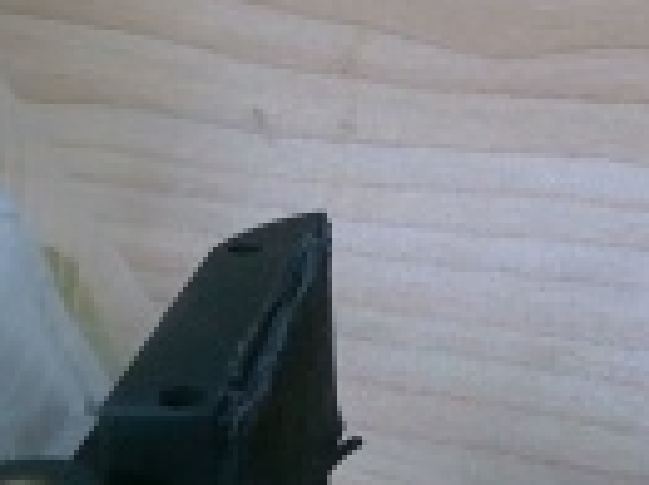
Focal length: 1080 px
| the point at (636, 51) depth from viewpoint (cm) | 17 |
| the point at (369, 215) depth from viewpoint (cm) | 17 |
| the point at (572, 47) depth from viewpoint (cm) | 17 |
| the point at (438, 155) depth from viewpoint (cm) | 17 |
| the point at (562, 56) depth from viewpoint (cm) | 17 |
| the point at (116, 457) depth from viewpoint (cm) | 7 |
